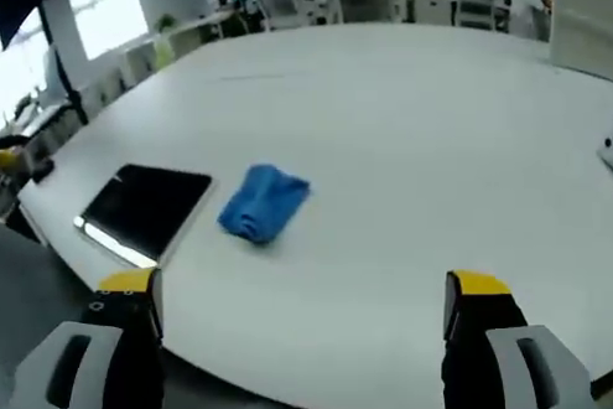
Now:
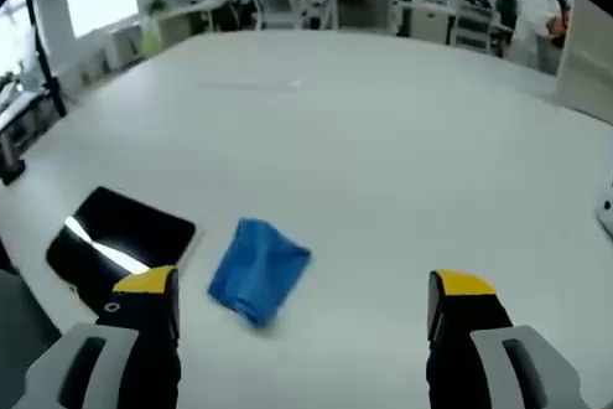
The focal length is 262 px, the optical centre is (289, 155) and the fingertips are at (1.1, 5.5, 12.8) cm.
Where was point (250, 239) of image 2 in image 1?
[257, 179]
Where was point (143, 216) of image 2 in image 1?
[165, 178]
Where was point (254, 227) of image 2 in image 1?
[260, 170]
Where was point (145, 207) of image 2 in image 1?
[167, 171]
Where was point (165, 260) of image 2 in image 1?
[183, 206]
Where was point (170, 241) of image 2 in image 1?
[188, 194]
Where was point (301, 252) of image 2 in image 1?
[301, 183]
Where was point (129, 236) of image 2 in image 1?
[152, 195]
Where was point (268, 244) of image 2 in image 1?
[272, 180]
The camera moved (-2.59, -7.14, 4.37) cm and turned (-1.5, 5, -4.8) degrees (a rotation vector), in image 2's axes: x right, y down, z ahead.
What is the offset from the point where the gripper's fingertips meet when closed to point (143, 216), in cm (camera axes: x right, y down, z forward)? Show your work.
In image 1: (165, 178)
Lens distortion: too large to triangulate
Depth ≈ 29.3 cm
Right of the camera ≈ -18.9 cm
Down from the camera ≈ 7.9 cm
From the fingertips = (right, down, depth) − fingertips = (-18.9, 7.9, 29.3) − (1.1, 5.5, 12.8) = (-20.0, 2.4, 16.5) cm
Between the fingers? no
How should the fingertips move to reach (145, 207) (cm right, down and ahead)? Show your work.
In image 1: (167, 171)
Lens distortion: too large to triangulate
Depth ≈ 30.5 cm
Right of the camera ≈ -19.1 cm
Down from the camera ≈ 6.9 cm
From the fingertips = (right, down, depth) − fingertips = (-19.1, 6.9, 30.5) − (1.1, 5.5, 12.8) = (-20.2, 1.4, 17.7) cm
Between the fingers? no
